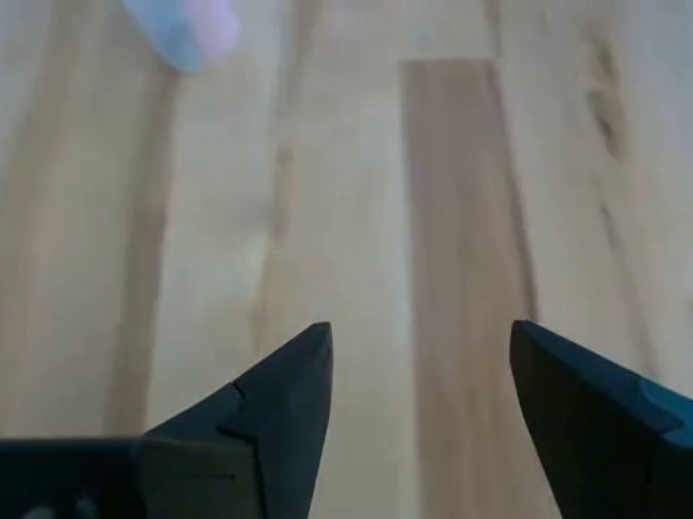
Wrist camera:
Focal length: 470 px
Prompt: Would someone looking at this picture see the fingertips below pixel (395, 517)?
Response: no

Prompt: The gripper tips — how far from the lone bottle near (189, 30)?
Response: about 14.2 cm

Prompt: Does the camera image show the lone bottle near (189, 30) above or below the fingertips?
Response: above

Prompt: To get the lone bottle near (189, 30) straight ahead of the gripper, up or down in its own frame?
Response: up

